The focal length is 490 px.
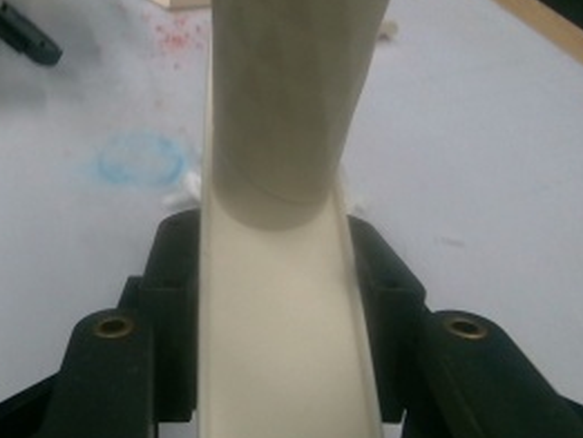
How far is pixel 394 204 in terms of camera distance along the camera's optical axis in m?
0.29

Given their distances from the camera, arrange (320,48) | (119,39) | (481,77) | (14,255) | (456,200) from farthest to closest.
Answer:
(481,77) > (119,39) > (456,200) > (14,255) > (320,48)

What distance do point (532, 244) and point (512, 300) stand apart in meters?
0.05

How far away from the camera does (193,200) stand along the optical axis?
0.26m

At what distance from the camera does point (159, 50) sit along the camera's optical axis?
0.35m

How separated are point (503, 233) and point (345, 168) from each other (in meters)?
0.10

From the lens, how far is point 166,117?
303mm

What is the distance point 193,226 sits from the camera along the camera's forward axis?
10.0cm

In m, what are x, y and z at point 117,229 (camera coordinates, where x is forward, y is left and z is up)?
(0.240, 0.090, -0.005)

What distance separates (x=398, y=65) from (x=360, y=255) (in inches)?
13.19

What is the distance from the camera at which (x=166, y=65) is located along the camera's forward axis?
0.34 meters

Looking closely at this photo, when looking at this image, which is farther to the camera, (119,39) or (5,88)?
(119,39)

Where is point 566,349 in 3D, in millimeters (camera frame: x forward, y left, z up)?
(255, -133, -64)

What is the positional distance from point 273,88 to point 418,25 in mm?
411

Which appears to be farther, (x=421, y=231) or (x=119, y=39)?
(x=119, y=39)

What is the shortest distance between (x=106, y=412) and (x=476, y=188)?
30.2cm

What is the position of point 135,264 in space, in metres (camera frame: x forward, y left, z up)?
(0.229, 0.076, -0.022)

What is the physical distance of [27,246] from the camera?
8.73 inches

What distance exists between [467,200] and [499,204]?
0.064ft

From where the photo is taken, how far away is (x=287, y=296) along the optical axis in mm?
85

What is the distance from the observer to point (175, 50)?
0.35m

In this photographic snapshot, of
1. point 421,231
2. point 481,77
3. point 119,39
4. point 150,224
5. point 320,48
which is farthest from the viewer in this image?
point 481,77

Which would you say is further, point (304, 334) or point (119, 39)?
point (119, 39)
